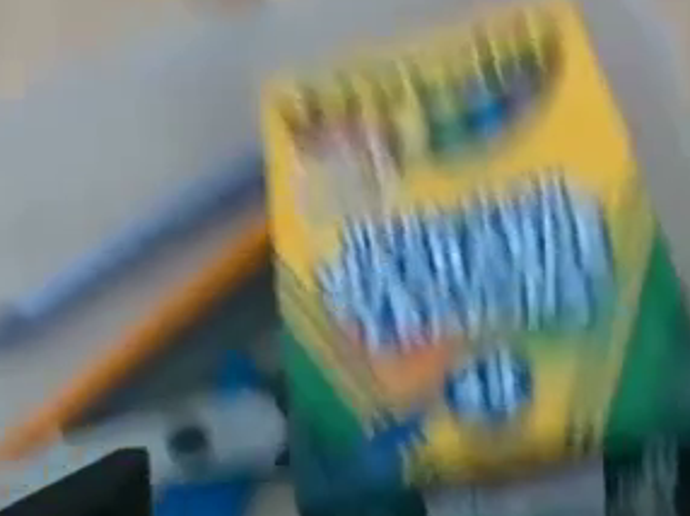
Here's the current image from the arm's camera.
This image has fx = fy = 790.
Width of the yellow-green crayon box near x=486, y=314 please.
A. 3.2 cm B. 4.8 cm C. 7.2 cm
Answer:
C
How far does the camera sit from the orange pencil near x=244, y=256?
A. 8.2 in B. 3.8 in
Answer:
A
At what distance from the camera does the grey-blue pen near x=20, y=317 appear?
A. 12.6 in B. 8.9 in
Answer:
B
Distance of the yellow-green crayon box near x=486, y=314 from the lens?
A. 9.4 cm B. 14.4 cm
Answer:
B
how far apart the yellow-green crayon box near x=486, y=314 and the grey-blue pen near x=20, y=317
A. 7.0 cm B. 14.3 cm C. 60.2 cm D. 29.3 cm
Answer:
B
